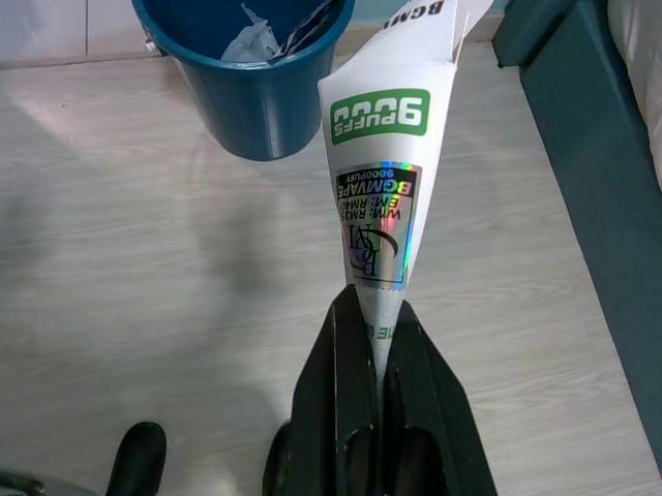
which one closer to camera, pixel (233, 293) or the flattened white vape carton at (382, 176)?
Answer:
The flattened white vape carton at (382, 176).
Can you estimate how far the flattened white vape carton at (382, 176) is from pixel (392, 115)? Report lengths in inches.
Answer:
0.4 inches.
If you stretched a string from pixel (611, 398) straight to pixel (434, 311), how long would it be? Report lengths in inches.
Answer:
12.7 inches.
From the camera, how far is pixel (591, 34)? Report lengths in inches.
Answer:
27.5 inches.
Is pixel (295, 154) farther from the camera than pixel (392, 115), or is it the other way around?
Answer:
Pixel (295, 154).
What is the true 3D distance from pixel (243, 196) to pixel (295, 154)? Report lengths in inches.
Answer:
5.1 inches.
